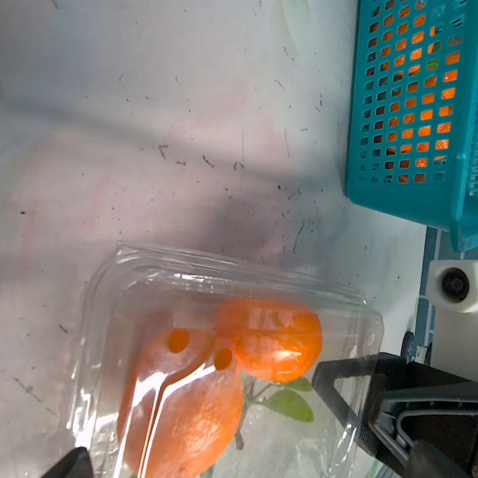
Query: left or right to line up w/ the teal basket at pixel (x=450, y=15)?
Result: Right.
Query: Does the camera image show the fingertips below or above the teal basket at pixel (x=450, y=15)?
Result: Below.
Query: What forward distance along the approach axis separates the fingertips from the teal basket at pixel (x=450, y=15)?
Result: ~20.7 centimeters.
